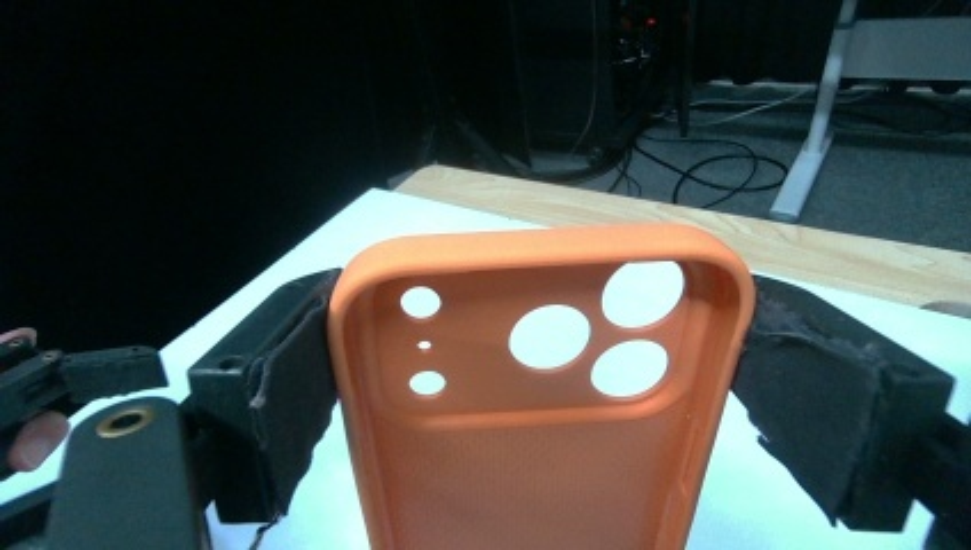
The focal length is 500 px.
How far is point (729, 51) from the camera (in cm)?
190.7
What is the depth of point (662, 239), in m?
0.081
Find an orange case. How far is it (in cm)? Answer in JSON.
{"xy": [516, 461], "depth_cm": 10.5}
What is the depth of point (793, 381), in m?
0.077
